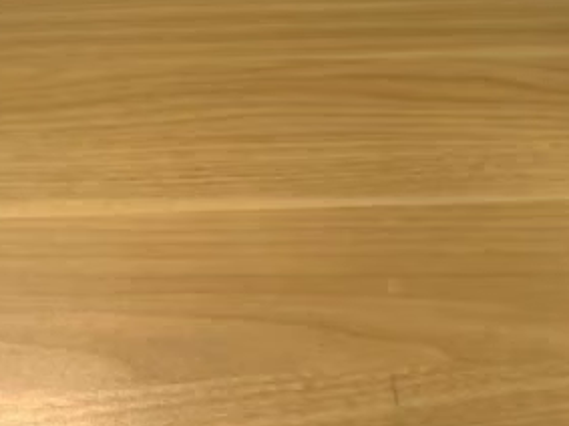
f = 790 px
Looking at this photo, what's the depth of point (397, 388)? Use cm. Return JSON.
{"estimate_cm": 25.0}
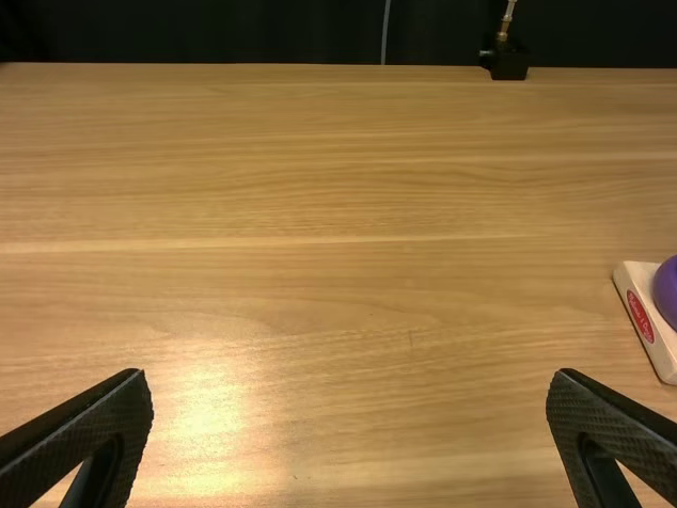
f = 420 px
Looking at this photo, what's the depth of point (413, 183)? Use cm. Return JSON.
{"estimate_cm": 36.6}
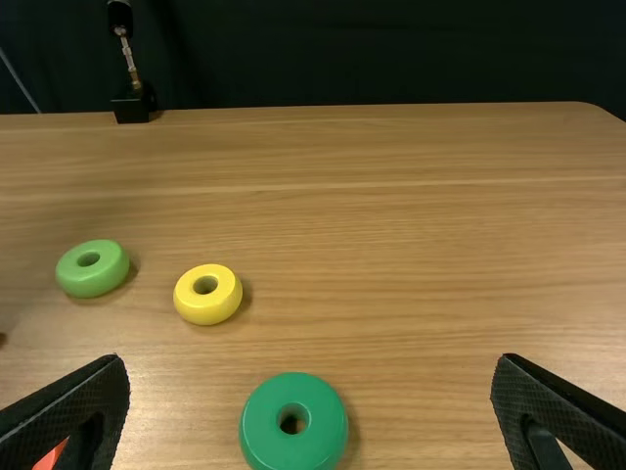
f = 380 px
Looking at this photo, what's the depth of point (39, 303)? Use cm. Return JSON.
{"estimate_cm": 29.0}
